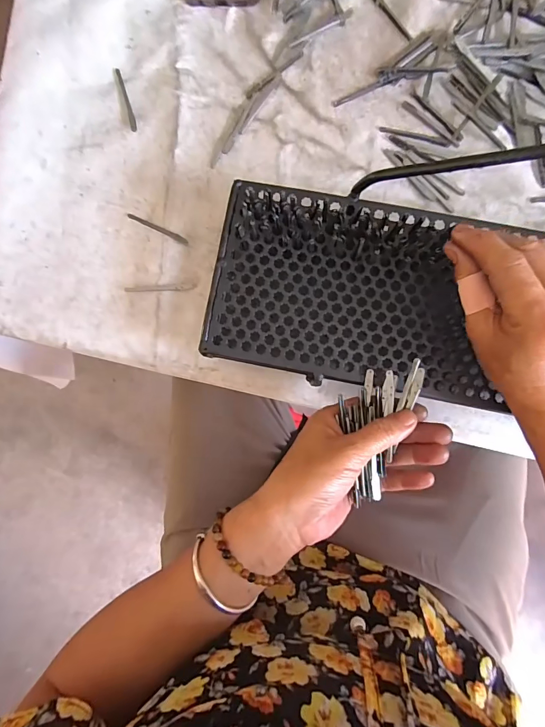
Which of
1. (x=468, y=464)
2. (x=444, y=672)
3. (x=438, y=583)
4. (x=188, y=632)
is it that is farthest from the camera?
(x=468, y=464)

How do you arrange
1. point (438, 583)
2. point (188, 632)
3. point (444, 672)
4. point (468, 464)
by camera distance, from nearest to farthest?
point (188, 632)
point (444, 672)
point (438, 583)
point (468, 464)

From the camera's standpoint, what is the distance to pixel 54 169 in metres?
0.388

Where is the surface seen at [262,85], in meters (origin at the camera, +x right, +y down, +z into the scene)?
(-0.010, -0.273, 0.378)

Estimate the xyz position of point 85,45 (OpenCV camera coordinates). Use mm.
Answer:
(-190, -324, 391)

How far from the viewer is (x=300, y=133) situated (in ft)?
1.221

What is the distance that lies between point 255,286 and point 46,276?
0.229 metres

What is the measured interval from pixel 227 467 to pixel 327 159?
34.0 cm

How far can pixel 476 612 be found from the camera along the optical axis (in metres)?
0.374

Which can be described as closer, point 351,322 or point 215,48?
point 351,322

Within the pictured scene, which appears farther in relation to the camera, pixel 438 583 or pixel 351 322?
pixel 438 583

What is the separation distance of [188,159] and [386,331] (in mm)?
257

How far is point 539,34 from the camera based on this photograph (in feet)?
1.180

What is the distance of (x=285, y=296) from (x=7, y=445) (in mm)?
1042

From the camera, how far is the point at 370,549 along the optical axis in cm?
38.5

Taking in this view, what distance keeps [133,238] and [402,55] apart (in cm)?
31.3

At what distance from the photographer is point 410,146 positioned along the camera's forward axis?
0.367 meters

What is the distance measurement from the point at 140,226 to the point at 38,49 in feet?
0.708

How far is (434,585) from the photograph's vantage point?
370 millimetres

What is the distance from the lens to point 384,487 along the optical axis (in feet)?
0.927

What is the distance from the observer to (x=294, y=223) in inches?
12.11

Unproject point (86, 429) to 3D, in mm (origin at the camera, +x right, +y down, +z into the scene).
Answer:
(-488, 174, 1009)
